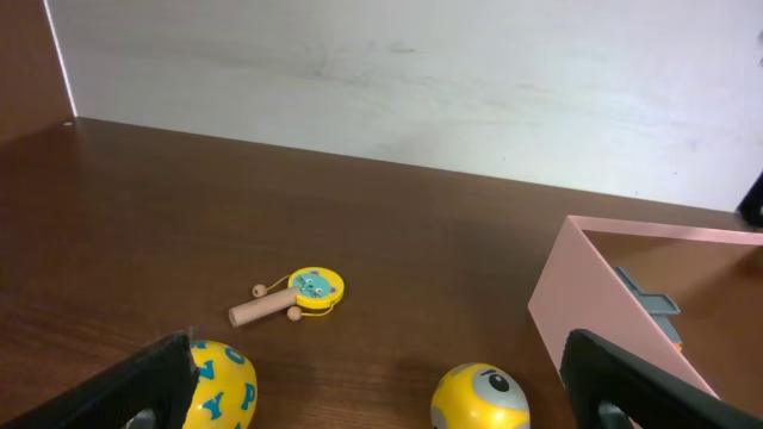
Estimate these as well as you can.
<question>After the wrist spins the camera 360 degrees about its viewing axis, where does the wooden handle @ [260, 308] appear, left or right?</question>
<answer>left</answer>
<question>A stop to keep the yellow one-eyed egg @ [478, 399] from being shoved away by the gripper should go on which side of the yellow one-eyed egg @ [478, 399], left or right, in the camera's view?</question>
<answer>right</answer>
<question>Right or left: which direction should I push the wooden handle @ [260, 308] to widen its gap from the photo's centre line?</question>
<answer>left</answer>
<question>If a horizontal line sweeps up the photo from its bottom edge, which would it touch first, the yellow one-eyed egg @ [478, 399] or the wooden handle @ [260, 308]?</question>
<answer>the yellow one-eyed egg</answer>
